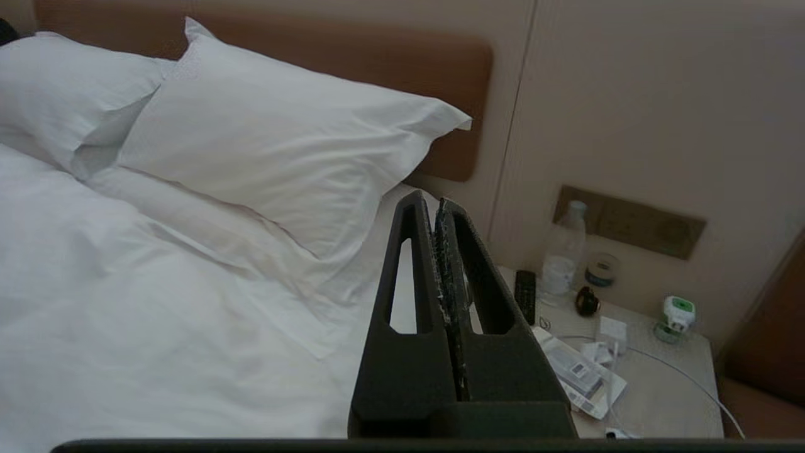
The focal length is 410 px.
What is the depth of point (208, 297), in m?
0.583
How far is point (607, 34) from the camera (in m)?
0.648
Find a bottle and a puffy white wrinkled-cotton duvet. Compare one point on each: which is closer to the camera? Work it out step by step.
Bottle: at (566, 240), depth ~ 80.7 cm
Puffy white wrinkled-cotton duvet: at (152, 351), depth ~ 48.3 cm
Comparison: 48.3 < 80.7
Answer: puffy white wrinkled-cotton duvet
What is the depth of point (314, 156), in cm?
75.4
